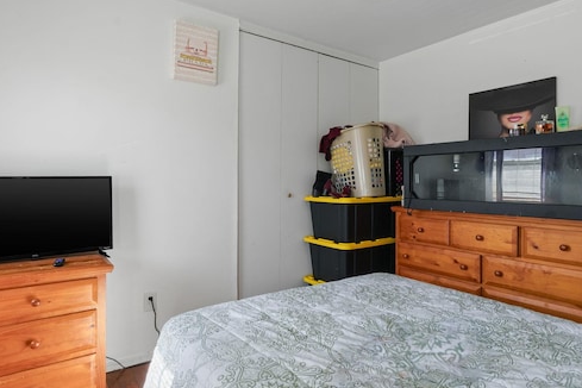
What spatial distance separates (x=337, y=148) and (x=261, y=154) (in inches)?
26.6

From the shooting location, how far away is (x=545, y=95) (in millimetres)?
2475

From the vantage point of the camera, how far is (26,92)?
2.18 metres

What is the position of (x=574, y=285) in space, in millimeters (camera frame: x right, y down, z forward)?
(1536, 492, 1924)

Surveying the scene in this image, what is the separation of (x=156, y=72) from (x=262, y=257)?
63.0 inches

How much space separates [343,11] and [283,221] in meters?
1.72

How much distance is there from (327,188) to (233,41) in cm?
141

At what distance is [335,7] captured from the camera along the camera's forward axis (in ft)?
8.54

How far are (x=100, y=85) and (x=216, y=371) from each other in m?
2.01

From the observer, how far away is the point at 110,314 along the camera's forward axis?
8.00ft

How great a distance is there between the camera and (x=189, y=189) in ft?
8.90

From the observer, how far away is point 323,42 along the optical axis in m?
3.28

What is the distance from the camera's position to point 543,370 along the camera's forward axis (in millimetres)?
982

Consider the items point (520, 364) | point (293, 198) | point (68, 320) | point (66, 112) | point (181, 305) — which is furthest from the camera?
point (293, 198)

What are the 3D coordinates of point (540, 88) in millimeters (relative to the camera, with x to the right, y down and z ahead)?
(1770, -746, 2495)

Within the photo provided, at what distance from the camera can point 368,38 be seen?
315 cm

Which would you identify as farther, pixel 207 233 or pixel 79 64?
pixel 207 233

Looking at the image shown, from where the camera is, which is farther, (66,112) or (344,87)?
(344,87)

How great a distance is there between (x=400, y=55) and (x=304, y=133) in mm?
1282

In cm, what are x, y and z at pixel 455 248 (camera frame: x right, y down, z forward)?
(113, 37, 248)

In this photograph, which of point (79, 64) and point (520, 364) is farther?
point (79, 64)

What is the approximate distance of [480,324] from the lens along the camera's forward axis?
1.35 m

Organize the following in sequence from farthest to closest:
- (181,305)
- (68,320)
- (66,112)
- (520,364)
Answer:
1. (181,305)
2. (66,112)
3. (68,320)
4. (520,364)
